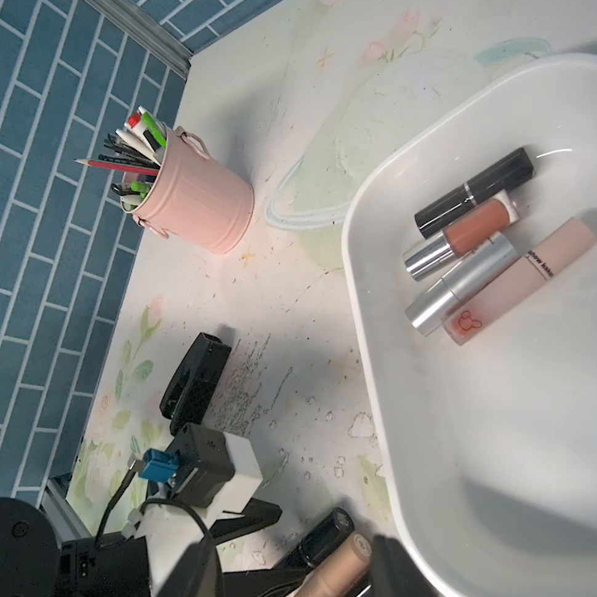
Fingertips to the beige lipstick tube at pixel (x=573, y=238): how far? 246 mm.
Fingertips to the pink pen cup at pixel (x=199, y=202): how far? 393 mm.
